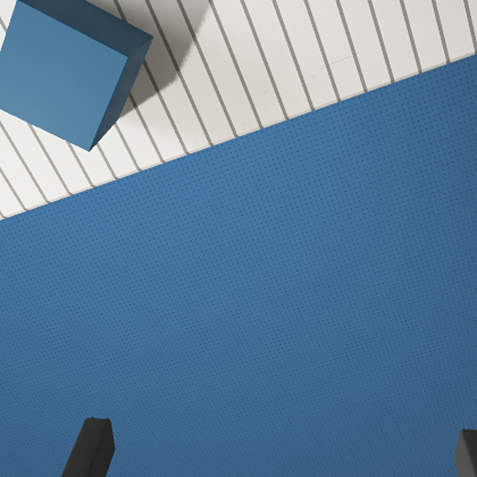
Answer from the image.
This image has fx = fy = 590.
In the gripper's frame, what is the left/right and up/down move toward the cube?
Needs 0.094 meters left and 0.040 meters up to point at the cube.
Question for the scene: gripper goes 0.2 meters ahead in its facing direction — is the cube still beyond it?
nope
How far ahead of the fingertips, along the gripper's axis, is point (33, 157)?
About 0.203 meters, forward only.
